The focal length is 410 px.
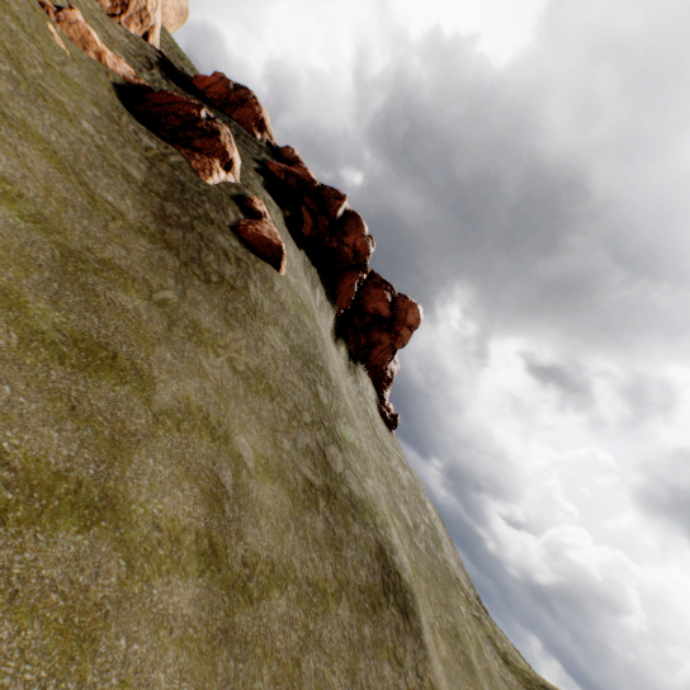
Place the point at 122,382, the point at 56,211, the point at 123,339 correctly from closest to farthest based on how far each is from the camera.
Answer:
the point at 122,382, the point at 123,339, the point at 56,211

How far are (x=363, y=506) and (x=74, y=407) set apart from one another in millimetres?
12566

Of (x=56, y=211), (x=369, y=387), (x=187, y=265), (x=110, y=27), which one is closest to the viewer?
(x=56, y=211)

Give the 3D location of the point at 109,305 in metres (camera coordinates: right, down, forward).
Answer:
(-5.68, -0.95, 9.63)

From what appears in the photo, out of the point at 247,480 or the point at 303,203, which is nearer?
the point at 247,480

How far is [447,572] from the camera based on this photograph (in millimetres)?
28442

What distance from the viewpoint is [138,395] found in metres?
8.98

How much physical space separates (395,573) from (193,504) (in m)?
10.6

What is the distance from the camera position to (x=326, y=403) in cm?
1911

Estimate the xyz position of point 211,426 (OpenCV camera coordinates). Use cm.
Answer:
(-368, 224, 1091)

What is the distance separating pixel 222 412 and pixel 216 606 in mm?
5021

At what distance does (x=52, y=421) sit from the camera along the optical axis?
267 inches

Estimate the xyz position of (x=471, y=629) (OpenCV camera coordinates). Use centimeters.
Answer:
(827, 1884, 2643)

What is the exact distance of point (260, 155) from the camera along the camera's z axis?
29073mm

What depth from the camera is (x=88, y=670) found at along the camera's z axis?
213 inches

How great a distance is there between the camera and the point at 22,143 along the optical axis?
33.5 ft

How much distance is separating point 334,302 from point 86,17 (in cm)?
2105

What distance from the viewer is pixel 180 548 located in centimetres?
808

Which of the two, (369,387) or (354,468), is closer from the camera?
(354,468)

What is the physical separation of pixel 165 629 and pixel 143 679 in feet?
2.73

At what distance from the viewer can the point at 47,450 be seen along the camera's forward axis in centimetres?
643

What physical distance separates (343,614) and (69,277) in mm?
12226

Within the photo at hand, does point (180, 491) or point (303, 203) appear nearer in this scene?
point (180, 491)
